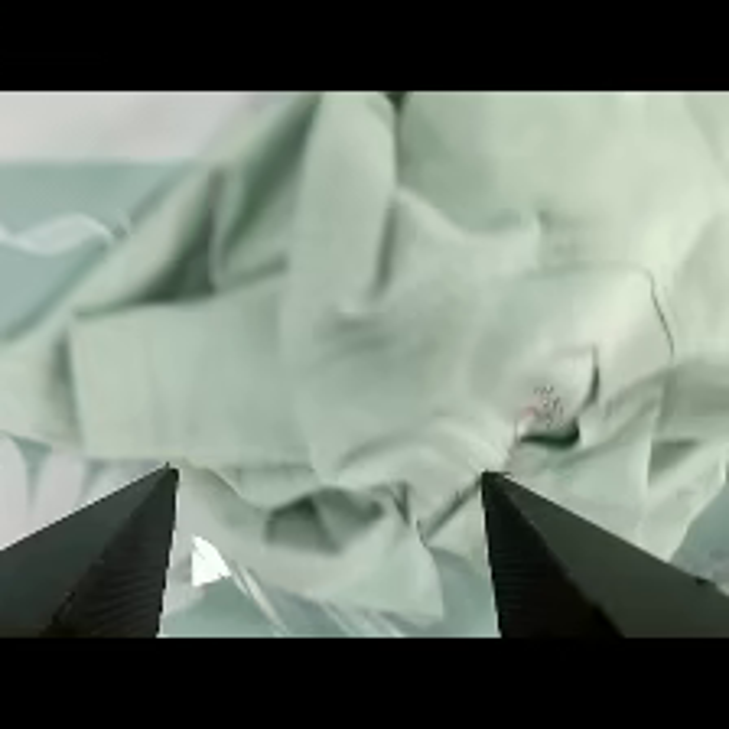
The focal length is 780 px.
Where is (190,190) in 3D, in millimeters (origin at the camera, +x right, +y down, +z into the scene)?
(-45, -57, 239)

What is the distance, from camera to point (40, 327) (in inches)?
8.88

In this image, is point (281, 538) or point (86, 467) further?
point (281, 538)

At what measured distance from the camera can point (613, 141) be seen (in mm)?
328

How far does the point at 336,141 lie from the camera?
0.261 metres

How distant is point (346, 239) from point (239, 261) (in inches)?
1.52

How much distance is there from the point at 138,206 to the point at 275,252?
49mm

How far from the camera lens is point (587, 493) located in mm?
339

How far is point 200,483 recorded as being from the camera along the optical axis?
270 mm

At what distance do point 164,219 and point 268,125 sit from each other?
0.045 metres

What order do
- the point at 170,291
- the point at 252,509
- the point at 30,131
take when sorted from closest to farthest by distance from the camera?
the point at 30,131
the point at 170,291
the point at 252,509

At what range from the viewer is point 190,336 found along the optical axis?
25.3cm

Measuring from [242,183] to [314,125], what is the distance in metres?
0.031

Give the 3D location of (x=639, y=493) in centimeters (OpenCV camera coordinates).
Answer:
(13.1, 5.1, 34.0)

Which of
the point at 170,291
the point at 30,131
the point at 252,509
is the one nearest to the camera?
the point at 30,131

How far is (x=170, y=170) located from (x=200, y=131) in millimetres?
15

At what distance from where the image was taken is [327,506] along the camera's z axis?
29.9 centimetres

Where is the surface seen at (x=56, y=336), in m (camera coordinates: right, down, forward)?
(-0.083, -0.012, 0.229)

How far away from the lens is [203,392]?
10.29 inches

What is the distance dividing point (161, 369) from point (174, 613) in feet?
0.301

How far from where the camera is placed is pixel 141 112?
0.734ft

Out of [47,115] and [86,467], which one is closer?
[47,115]

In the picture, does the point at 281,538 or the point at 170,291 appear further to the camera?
the point at 281,538
